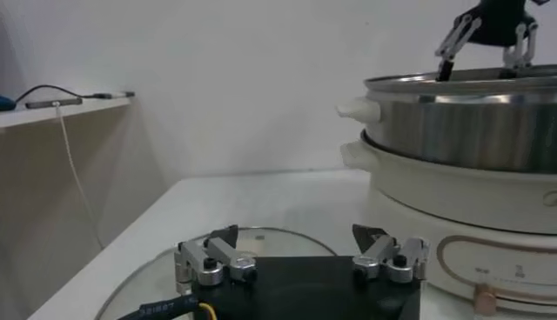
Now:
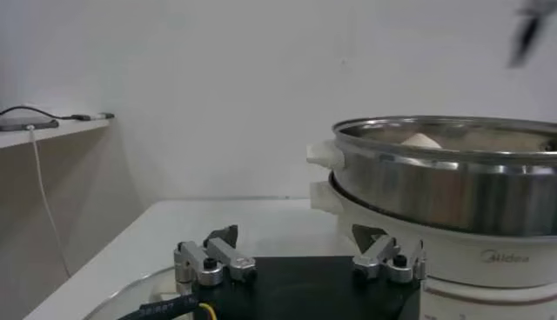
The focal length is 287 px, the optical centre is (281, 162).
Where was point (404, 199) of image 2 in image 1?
[448, 143]
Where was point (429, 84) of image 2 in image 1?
hidden
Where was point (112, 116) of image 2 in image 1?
[133, 95]
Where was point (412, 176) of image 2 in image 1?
[456, 116]
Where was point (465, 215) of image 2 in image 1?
[519, 153]
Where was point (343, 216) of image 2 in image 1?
[378, 173]
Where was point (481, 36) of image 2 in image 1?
out of view
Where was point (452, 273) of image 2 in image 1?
[503, 220]
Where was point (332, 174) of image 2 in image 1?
[363, 132]
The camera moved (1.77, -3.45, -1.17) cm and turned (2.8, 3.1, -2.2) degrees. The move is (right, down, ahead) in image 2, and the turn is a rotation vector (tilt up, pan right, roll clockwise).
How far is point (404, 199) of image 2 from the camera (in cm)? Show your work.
In image 1: (448, 143)
Lens distortion: small
Without the rotation = (448, 143) rotated by (-2.8, -3.1, 2.2) degrees = (428, 163)
Parallax in y = 163 - 199 = -36 px
Pixels from centre = 163 - 162 = 1 px
Depth = (focal length * move down - pixels from centre * move ahead) / parallax = (287 * (-3.45) - 1 * (-1.17)) / (-36) = (-990.15 - (-1.17)) / (-36) = -988.98 / (-36) = 27.5 cm
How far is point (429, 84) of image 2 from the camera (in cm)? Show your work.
In image 1: hidden, so can't triangulate
Depth by eye ~ 64.4 cm
